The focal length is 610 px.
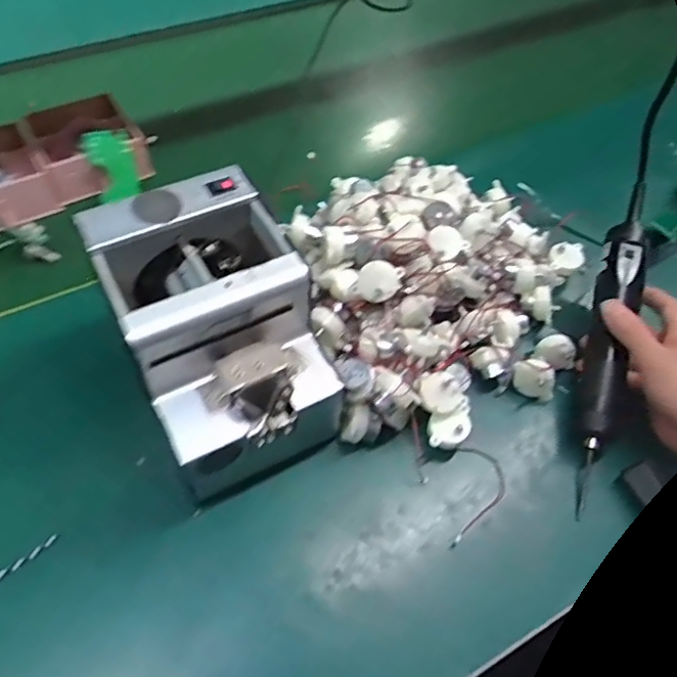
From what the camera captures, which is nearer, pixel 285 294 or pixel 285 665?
pixel 285 294

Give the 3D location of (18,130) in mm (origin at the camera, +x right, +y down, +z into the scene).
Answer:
(-341, -222, 649)

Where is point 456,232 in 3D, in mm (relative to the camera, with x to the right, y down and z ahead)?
(104, -93, 535)

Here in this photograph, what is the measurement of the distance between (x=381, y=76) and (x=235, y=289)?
0.760 m

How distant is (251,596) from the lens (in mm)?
472

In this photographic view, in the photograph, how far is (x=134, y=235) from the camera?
1.363ft

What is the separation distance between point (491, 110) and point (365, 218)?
672 mm

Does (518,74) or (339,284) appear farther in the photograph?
(518,74)

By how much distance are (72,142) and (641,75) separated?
78.0 centimetres

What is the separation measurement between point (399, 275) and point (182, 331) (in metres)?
0.182

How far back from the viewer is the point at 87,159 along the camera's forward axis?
2.026ft

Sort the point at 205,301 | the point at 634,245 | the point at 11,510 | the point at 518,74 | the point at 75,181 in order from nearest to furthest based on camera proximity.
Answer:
the point at 205,301 < the point at 11,510 < the point at 634,245 < the point at 75,181 < the point at 518,74

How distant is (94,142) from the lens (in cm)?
61.6

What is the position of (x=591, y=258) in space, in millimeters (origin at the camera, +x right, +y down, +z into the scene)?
(260, -83, 626)

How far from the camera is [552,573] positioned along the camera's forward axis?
48.5 centimetres

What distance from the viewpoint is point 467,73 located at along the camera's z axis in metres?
0.974

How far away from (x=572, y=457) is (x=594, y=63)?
0.671 metres

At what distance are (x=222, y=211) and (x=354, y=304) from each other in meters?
0.131

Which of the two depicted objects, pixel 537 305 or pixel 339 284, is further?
pixel 537 305

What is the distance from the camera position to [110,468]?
464mm

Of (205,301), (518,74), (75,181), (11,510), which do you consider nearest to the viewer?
(205,301)

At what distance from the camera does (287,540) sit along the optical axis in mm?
476

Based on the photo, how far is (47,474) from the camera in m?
0.458
